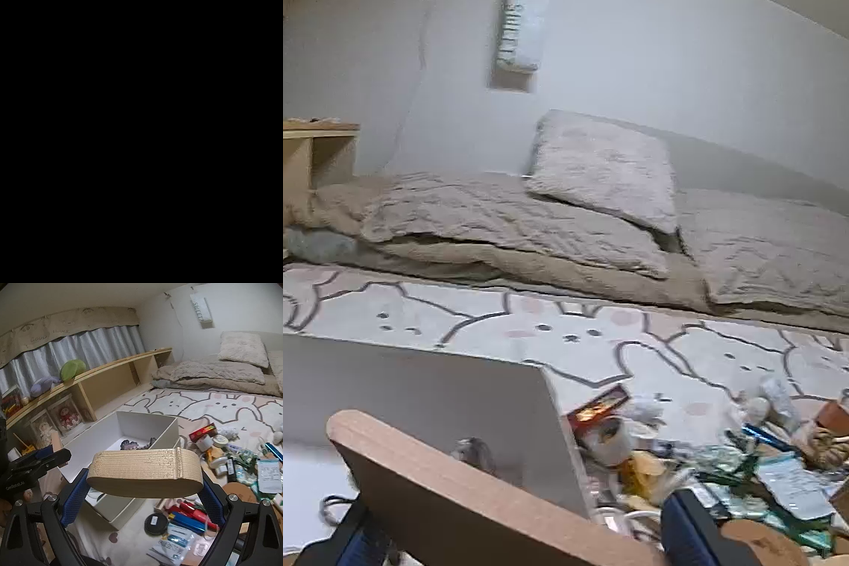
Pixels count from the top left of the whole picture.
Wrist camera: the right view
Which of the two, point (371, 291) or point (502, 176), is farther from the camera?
point (502, 176)

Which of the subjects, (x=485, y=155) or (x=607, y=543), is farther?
(x=485, y=155)

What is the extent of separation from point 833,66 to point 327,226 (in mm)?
1653

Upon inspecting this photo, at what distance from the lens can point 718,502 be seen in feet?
1.284

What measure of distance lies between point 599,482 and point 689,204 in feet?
3.254

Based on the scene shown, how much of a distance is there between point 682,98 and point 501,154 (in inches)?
22.75

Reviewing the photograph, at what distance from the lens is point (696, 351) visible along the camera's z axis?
2.538 feet

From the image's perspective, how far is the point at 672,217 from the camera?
114.3cm

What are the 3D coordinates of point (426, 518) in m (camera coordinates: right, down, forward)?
(-0.032, 0.053, 0.091)

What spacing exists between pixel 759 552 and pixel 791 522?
0.086m

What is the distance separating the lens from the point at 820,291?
106.8cm

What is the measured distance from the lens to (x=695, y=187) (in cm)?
140.6

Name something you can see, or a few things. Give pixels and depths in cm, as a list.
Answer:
- flat oval wooden board (483, 523): 8.7 cm
- bunny-print rug (602, 328): 80.6 cm

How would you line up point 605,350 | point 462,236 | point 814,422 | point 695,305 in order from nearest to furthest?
point 814,422 → point 605,350 → point 462,236 → point 695,305

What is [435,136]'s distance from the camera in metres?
1.277

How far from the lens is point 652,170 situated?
1.167 metres

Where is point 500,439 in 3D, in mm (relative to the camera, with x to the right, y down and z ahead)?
(-61, 144, 402)

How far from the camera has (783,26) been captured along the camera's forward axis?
1249mm
